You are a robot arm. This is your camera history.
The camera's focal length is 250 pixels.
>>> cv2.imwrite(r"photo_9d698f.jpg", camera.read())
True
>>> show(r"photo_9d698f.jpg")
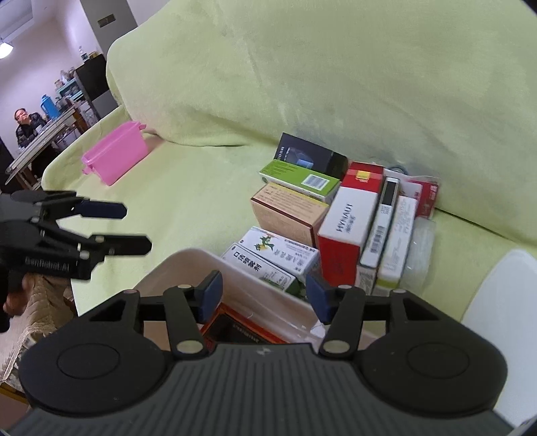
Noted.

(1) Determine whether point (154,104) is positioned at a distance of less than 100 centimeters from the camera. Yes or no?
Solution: Yes
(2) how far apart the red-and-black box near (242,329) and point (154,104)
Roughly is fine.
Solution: 76 centimeters
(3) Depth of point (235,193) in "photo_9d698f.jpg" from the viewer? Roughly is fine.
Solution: 52 centimeters
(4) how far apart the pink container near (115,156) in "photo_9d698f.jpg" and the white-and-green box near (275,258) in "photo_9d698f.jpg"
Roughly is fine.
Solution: 69 centimeters
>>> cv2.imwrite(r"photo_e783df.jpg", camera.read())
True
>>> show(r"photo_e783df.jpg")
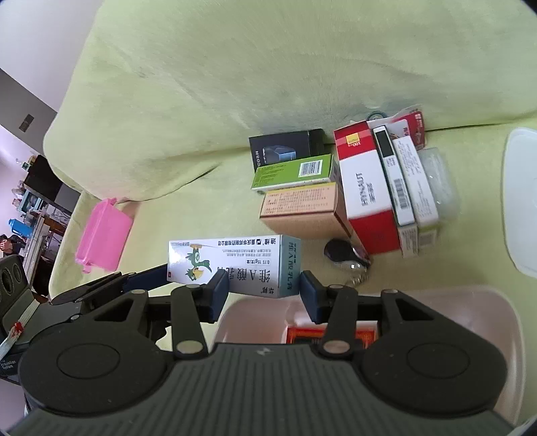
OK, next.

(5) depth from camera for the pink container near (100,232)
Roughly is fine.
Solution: 68 centimeters
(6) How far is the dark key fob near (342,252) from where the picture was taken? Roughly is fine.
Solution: 30 centimeters
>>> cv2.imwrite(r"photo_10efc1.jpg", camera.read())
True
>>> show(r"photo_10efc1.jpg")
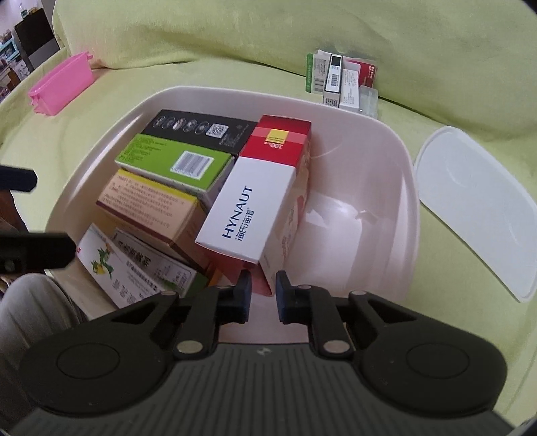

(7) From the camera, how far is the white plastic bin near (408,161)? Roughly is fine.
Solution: 16 centimeters
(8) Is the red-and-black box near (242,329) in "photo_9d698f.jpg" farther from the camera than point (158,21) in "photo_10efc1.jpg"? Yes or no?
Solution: No
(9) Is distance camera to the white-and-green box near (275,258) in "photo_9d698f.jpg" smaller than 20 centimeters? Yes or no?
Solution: No
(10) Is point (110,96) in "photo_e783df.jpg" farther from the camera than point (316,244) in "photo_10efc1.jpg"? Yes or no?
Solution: Yes
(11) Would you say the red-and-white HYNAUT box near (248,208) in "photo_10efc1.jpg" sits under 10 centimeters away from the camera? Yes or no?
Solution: No
